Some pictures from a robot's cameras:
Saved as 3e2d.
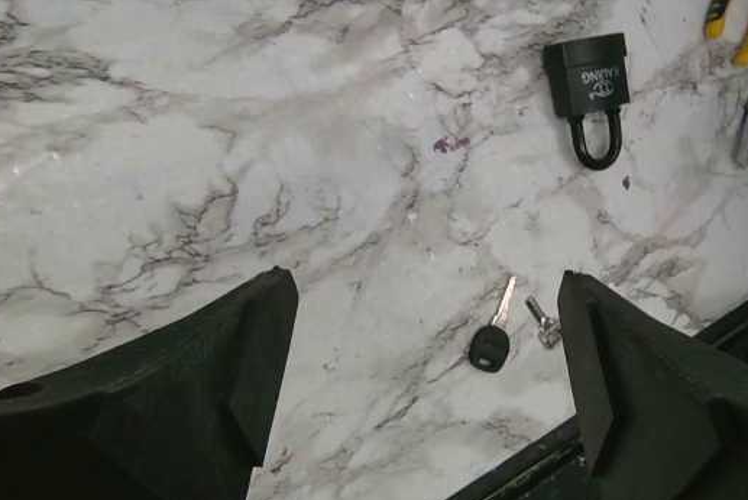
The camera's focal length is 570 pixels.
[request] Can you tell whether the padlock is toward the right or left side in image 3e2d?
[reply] right
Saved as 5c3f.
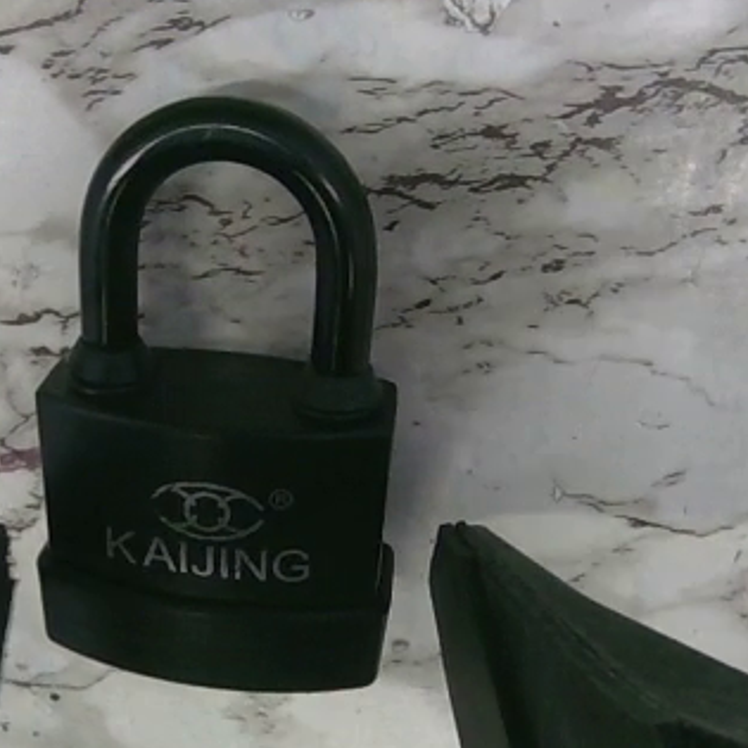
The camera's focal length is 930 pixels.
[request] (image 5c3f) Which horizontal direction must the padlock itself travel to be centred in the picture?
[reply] right
